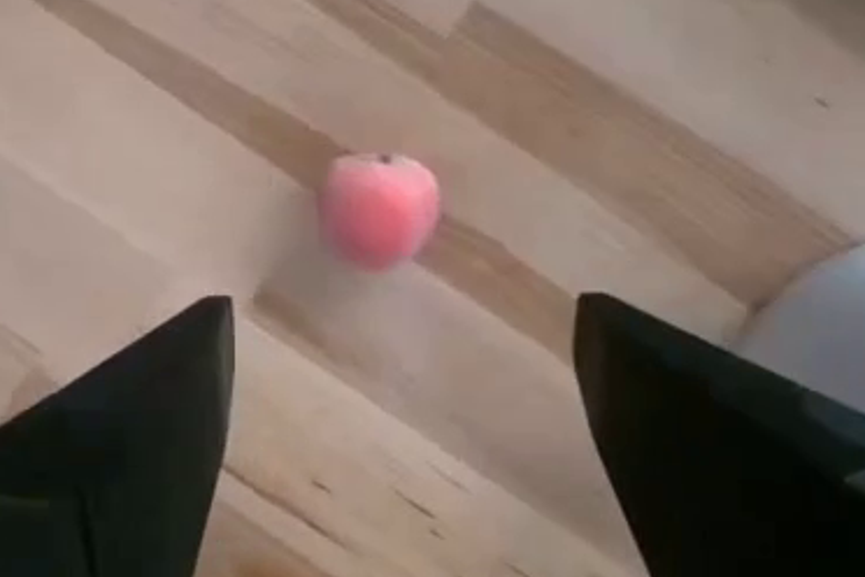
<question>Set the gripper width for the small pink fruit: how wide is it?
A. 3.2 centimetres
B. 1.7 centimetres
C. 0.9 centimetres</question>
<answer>A</answer>
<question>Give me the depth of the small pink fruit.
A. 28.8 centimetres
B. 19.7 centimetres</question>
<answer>B</answer>
